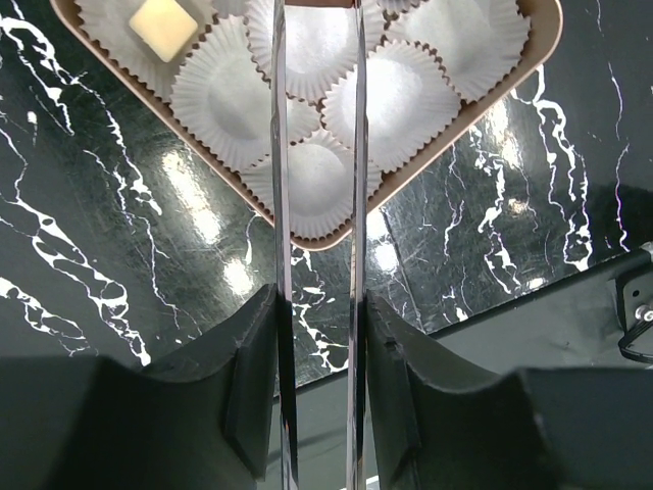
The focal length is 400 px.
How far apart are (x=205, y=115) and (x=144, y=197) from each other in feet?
0.26

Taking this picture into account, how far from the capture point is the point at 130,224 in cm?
26.7

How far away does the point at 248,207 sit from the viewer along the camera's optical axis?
27.2cm

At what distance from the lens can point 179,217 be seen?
0.27 meters

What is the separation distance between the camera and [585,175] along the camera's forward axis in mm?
290

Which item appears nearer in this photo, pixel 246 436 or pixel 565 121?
pixel 246 436

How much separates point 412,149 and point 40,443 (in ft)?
0.77

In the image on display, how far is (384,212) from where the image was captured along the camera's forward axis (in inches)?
11.17

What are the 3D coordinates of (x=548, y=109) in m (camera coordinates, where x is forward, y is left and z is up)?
(0.270, -0.151, 0.095)

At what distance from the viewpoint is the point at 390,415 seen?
9.1 cm

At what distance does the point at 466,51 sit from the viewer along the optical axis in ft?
0.78

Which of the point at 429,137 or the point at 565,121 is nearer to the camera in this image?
the point at 429,137

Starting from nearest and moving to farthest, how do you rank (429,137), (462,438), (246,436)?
(462,438), (246,436), (429,137)

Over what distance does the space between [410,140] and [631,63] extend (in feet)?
0.54

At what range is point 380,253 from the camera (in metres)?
0.29

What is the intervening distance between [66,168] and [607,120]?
36.6cm

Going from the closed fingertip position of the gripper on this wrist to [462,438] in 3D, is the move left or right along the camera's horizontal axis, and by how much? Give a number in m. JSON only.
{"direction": "right", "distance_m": 0.020}

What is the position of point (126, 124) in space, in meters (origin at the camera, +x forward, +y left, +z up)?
(0.244, 0.125, 0.077)

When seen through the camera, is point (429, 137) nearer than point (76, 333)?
Yes

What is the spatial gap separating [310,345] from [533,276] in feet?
0.61

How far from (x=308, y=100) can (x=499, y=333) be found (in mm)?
242

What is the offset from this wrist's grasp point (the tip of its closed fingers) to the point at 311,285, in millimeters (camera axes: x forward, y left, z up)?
(149, 10, -8)

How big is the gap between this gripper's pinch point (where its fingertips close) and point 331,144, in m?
0.12

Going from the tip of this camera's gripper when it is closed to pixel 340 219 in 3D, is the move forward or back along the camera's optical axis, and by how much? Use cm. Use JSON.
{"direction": "forward", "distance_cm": 9.5}

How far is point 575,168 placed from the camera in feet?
0.94

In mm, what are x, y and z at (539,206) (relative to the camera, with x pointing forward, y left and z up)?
(295, -158, 31)

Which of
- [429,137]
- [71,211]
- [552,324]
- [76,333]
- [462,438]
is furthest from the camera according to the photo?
[552,324]
